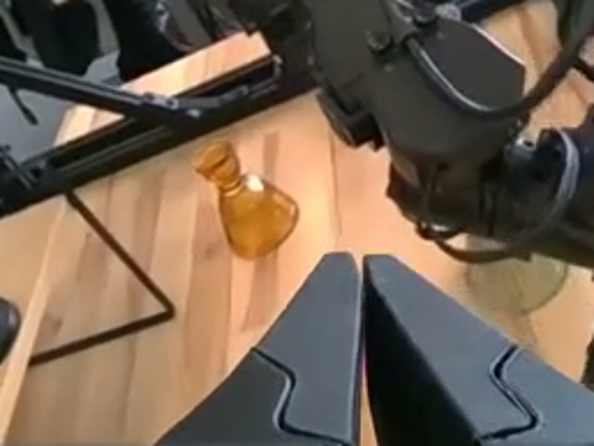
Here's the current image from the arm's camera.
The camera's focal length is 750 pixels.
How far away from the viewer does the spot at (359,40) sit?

Around 14.6 inches.

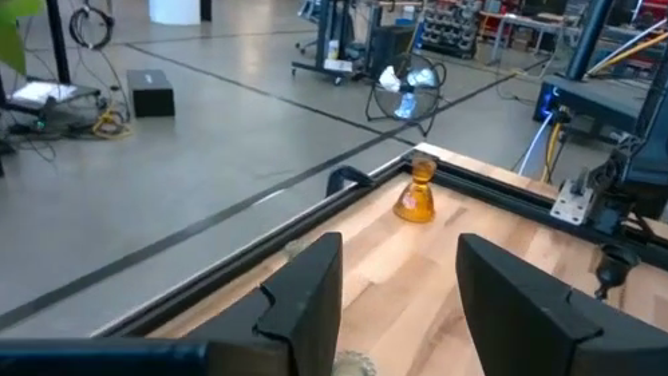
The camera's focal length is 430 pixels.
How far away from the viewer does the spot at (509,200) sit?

Around 29.8 inches.

